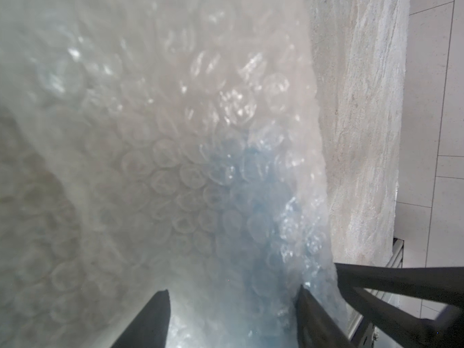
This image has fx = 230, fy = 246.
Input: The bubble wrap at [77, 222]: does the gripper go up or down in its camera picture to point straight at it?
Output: up
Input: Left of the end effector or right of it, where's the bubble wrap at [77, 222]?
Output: left
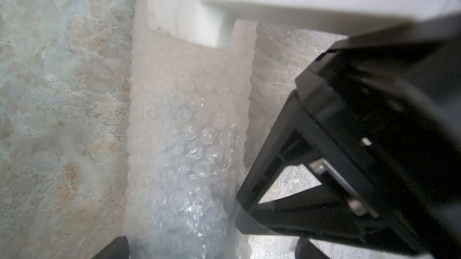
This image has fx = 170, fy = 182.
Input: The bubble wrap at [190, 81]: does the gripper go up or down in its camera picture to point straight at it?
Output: up
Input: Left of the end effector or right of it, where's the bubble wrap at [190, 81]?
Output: left
